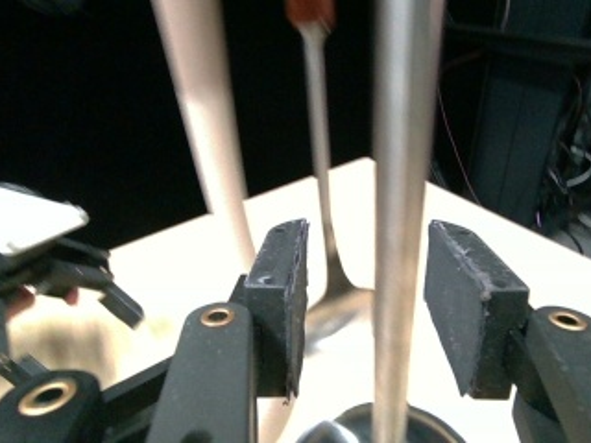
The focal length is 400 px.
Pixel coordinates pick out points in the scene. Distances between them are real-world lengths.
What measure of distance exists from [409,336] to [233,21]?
105.8cm

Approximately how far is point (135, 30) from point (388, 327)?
1.003 metres

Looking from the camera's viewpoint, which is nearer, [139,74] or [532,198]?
[139,74]

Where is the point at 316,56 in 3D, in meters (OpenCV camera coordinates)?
(0.009, -0.066, 0.160)

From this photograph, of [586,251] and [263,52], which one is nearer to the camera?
[263,52]

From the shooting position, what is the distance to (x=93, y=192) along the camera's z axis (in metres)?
1.051

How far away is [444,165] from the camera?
147.0 cm

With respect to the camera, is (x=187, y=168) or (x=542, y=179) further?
(x=542, y=179)

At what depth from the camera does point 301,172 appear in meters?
1.350

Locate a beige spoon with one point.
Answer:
(204,119)

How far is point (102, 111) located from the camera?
3.219 feet

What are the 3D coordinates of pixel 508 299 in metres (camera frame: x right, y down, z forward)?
(0.037, 0.014, 0.067)

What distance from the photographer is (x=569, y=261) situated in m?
0.427

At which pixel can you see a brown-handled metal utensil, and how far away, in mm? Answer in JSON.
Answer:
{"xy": [322, 139], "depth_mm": 180}

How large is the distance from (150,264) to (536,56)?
1070 mm

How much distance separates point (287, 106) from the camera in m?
1.216

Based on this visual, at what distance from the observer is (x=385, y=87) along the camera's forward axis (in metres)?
0.111

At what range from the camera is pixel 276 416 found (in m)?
0.318

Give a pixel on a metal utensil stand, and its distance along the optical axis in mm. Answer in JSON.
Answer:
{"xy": [405, 139], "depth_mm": 116}

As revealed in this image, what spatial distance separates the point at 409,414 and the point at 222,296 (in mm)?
225
